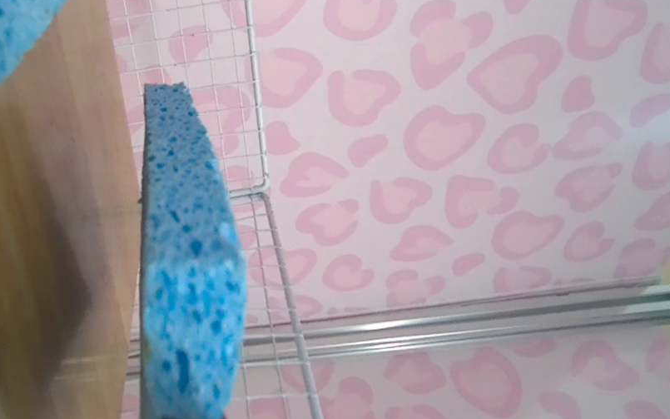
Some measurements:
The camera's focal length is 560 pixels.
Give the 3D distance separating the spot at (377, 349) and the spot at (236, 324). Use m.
approx 0.633m
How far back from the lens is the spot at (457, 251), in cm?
Estimated at 66.3cm.
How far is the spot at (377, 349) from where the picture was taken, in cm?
Around 70.2cm.
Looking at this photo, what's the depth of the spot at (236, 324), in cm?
It's roughly 8.5cm from the lens.
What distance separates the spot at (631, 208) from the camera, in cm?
The spot at (631, 208) sits about 67.6cm away.
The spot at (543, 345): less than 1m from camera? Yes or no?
yes
